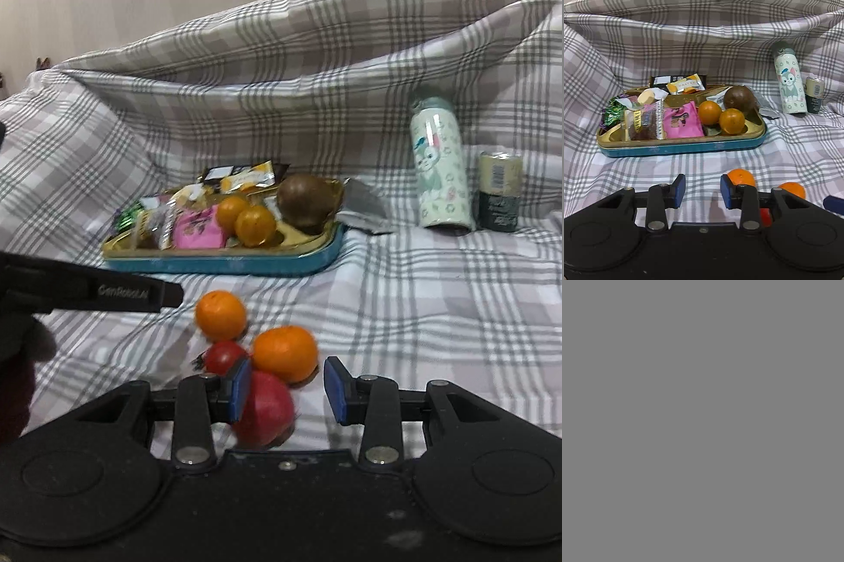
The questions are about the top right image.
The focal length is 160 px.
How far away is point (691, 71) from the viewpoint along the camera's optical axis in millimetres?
393

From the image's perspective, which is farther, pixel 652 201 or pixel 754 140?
pixel 754 140

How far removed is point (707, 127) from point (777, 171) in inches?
5.13

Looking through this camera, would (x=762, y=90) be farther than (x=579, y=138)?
Yes

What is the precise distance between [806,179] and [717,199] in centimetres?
14.5

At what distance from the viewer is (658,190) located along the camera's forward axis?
0.094m

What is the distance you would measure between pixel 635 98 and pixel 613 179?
0.184 meters

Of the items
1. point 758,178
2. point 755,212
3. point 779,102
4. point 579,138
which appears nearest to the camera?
point 755,212

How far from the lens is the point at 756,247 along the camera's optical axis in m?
0.047

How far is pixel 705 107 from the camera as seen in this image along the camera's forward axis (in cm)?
24.1

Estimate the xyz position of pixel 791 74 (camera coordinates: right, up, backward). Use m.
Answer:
(0.211, 0.159, -0.322)

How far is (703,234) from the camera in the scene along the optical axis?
5.6cm

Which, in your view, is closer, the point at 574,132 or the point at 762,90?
the point at 574,132

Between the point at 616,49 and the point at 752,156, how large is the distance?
0.401m

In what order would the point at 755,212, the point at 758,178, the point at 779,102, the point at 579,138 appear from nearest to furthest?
the point at 755,212
the point at 758,178
the point at 579,138
the point at 779,102

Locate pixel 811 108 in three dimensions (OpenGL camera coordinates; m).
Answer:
(0.286, 0.083, -0.356)

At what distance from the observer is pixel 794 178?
0.696ft

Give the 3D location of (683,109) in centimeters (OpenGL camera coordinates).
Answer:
(-3.5, 5.1, -26.8)

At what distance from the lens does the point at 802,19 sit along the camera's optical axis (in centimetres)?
26.3

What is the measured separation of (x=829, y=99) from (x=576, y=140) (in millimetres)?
650

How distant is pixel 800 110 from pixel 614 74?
46.7 cm

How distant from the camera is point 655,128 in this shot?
23.6 centimetres

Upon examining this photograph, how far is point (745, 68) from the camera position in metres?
0.398
